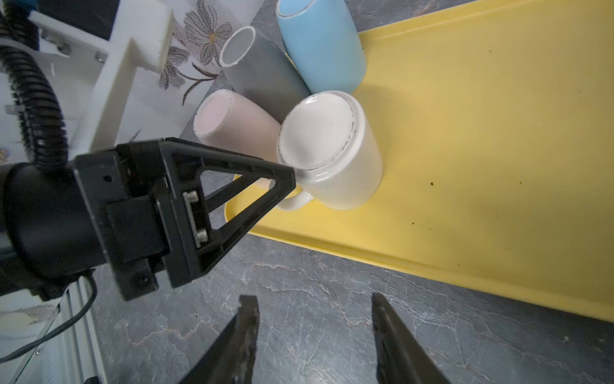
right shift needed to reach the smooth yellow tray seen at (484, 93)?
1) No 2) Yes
2) Yes
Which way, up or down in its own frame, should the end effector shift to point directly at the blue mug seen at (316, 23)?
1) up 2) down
1) up
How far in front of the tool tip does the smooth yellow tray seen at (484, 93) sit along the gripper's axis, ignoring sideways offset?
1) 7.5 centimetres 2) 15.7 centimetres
2) 15.7 centimetres
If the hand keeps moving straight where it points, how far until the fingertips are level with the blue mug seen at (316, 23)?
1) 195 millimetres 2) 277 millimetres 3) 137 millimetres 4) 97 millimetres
1) 195 millimetres
